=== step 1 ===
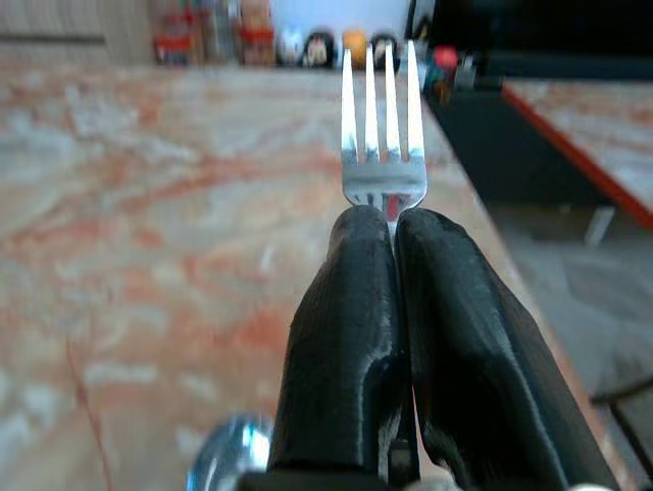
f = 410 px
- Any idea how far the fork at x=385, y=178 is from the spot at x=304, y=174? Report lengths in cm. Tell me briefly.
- Roughly 28.3 cm.
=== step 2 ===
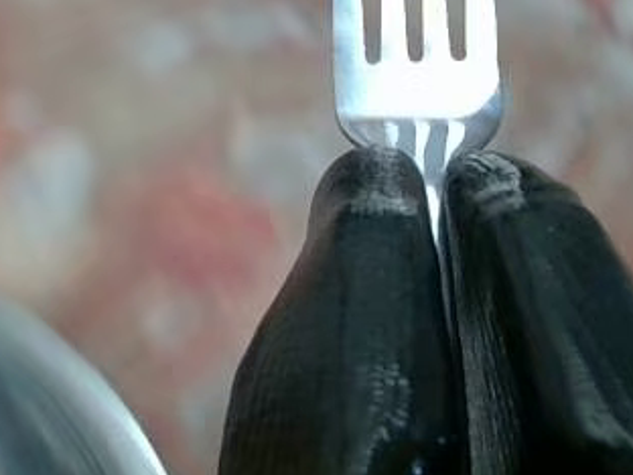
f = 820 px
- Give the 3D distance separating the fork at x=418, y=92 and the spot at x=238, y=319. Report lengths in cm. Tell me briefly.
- 9.0 cm
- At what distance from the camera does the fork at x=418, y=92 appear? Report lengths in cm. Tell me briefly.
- 11.4 cm.
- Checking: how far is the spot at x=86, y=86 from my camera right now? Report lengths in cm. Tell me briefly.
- Close to 25.1 cm.
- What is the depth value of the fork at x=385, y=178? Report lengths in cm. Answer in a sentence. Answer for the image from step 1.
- The depth is 11.5 cm.
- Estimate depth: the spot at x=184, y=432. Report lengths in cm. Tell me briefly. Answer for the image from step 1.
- Close to 18.4 cm.
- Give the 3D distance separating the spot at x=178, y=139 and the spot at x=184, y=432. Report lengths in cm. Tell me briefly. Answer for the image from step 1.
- Around 34.9 cm, point to point.
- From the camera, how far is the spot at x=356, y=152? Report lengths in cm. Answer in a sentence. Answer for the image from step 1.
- I'd say 12.1 cm.
